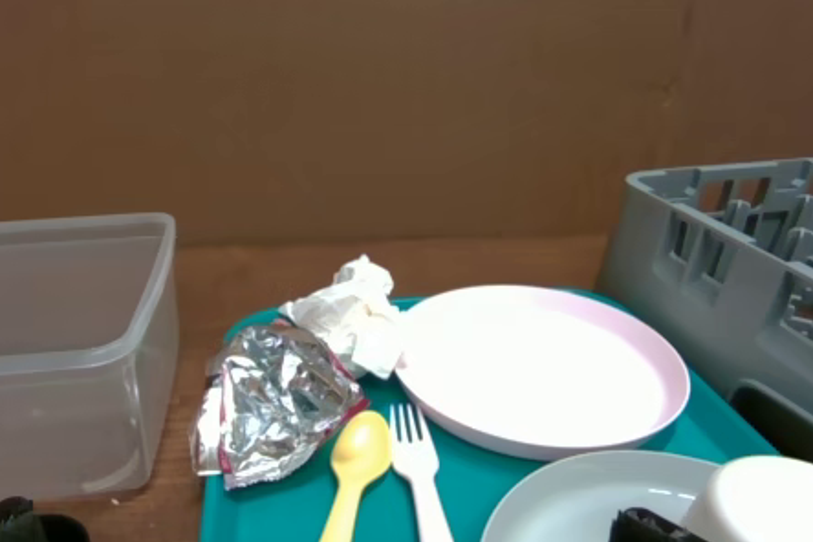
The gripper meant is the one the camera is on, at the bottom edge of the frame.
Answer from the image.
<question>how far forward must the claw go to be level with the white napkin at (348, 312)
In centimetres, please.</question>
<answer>27.1 cm</answer>
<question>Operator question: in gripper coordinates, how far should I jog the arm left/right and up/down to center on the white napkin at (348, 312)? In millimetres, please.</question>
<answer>13 mm to the right, then 90 mm down</answer>
